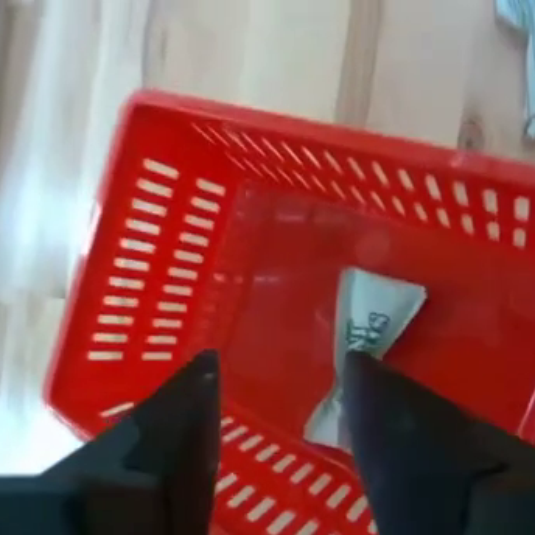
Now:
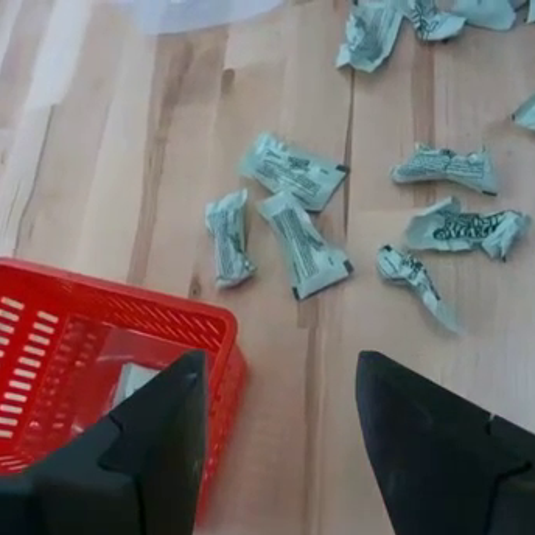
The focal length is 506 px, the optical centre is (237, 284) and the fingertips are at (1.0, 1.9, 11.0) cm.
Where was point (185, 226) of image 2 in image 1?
[445, 21]
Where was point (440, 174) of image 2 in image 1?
out of view
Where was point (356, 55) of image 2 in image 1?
out of view
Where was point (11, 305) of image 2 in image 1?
[160, 172]
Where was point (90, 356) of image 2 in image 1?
[281, 247]
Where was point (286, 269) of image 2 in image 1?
out of view
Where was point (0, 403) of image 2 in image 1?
[154, 318]
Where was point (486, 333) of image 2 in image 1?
out of view
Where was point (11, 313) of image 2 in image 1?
[161, 185]
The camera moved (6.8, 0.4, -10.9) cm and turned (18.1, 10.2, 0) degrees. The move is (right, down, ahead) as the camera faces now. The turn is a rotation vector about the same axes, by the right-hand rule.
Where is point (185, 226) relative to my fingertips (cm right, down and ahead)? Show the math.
In image 1: (445, 21)
Lens distortion: small
Without the rotation = (445, 21) rotated by (-18.1, -10.2, 0) degrees = (331, 209)
Disparity in x = 331 - 185 = 146 px
Pixels from centre = 331 - 237 = 94 px
Depth = (focal length * move right - pixels from centre * move ahead) / disparity = (506 * 6.8 - 94 * (-10.9)) / 146 = (3440.8 - (-1024.6)) / 146 = 4465.4 / 146 = 30.6 cm
Right of the camera = (x - centre x) * depth / focal length = (185 - 237) * 30.6 / 506 = -3.1 cm
Down from the camera = (y - centre y) * depth / focal length = (226 - 284) * 30.6 / 506 = -3.5 cm
Offset = (right, down, depth) - fingertips = (-3.1, -3.5, 30.6) - (1.0, 1.9, 11.0) = (-4.1, -5.4, 19.6) cm
If I closed now, would that point be between the fingertips? no
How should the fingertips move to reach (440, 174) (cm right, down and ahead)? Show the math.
In image 1: out of view, so can't triangulate
Estimated depth ~ 24.4 cm
Right of the camera = (x - centre x) * depth / focal length = (440 - 237) * 24.4 / 506 = 9.8 cm
Down from the camera = (y - centre y) * depth / focal length = (174 - 284) * 24.4 / 506 = -5.3 cm
Offset = (right, down, depth) - fingertips = (9.8, -5.3, 24.4) - (1.0, 1.9, 11.0) = (8.8, -7.2, 13.4) cm
If I closed now, would that point be between the fingertips? no
